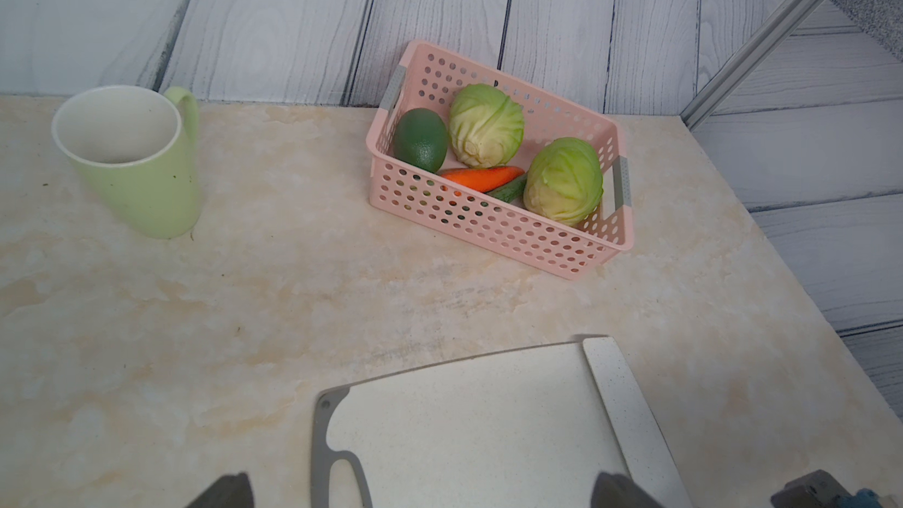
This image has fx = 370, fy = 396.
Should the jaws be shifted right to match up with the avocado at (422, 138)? Yes
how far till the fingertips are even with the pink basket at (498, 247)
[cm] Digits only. 31.9
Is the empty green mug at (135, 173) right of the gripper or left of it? left
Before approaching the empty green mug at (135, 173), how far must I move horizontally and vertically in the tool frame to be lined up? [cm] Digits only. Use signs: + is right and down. [-19.9, -2.7]
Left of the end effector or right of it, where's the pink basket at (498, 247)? right
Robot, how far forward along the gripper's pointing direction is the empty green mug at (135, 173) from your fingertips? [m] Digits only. 0.205
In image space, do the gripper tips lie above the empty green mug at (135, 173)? No
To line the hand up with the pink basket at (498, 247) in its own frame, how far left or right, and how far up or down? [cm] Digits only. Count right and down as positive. [10.2, 7.7]
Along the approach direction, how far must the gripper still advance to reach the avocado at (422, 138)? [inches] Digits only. 14.1
